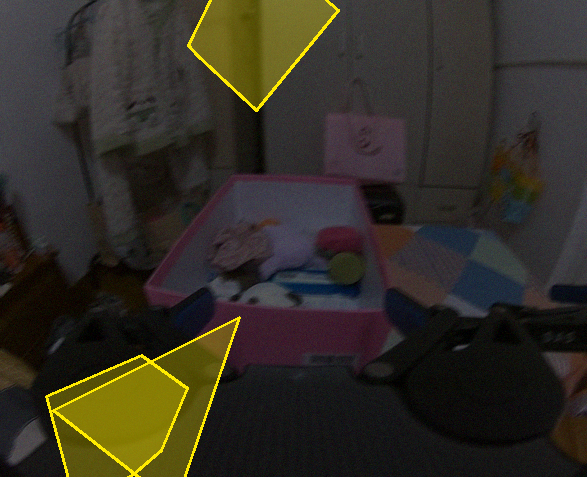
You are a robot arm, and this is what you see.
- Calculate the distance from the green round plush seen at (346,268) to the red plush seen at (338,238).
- 4.1 centimetres
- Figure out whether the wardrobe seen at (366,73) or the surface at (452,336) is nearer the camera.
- the surface at (452,336)
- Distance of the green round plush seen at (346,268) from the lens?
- 33.2 centimetres
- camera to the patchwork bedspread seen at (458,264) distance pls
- 41.0 centimetres
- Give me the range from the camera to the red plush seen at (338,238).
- 35.0 centimetres
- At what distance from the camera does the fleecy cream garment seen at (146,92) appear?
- 74.6 centimetres
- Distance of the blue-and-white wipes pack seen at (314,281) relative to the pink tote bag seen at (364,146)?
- 78.1 centimetres
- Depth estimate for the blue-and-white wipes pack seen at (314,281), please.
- 34.8 centimetres
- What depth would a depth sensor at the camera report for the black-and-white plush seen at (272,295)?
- 25.2 centimetres
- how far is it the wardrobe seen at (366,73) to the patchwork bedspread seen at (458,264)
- 87.5 centimetres
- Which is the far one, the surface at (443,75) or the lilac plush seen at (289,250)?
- the surface at (443,75)
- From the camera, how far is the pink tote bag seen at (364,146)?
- 99.2 centimetres
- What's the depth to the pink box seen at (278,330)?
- 20.2 centimetres
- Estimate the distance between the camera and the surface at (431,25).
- 82.2 centimetres
